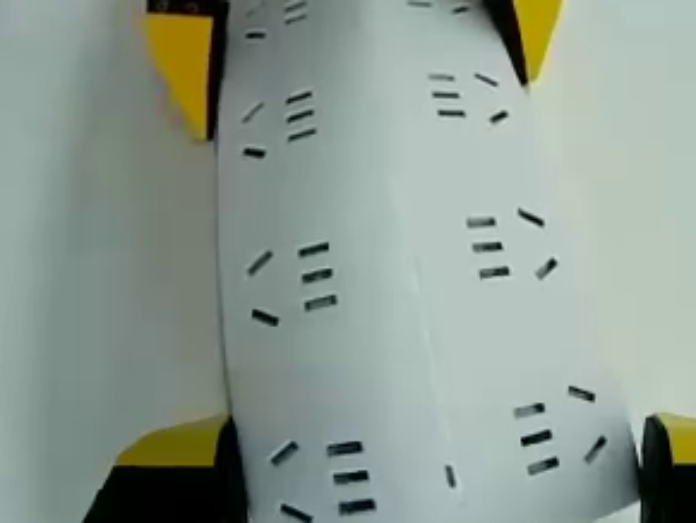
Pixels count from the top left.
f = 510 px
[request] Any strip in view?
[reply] Yes
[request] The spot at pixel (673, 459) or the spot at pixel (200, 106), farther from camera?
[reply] The spot at pixel (200, 106)
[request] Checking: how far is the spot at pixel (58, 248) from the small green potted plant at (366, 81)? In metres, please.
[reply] No small green potted plant visible
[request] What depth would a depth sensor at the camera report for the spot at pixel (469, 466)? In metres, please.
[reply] ~0.096 m
